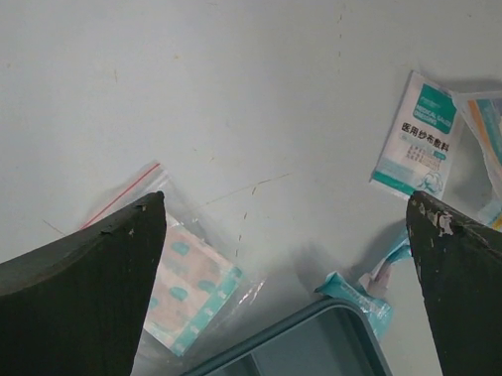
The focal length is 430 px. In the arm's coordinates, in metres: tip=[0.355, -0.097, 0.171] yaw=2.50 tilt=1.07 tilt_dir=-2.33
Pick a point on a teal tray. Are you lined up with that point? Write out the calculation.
Teal tray: pixel (315, 348)
Where the gripper would land, going straight down: (240, 216)
Error right in the picture ≈ 0.056 m
Error up in the picture ≈ -0.093 m
Picture right, in the arm's axes = (cos(yaw), sin(yaw)) = (cos(2.50), sin(2.50)) = (-0.801, 0.598)
Picture up, in the arm's axes = (-sin(yaw), cos(yaw)) = (-0.598, -0.801)
Move = error right × picture right + error up × picture up = 0.056 × (-0.801, 0.598) + (-0.093) × (-0.598, -0.801) = (0.011, 0.108) m
Target = tip + move = (0.355, -0.097) + (0.011, 0.108) = (0.366, 0.011) m
Distance to move = √(0.011² + 0.108²) = 0.109 m
Lined up (within 0.02 m)? 0.109 ≥ 0.02, so no
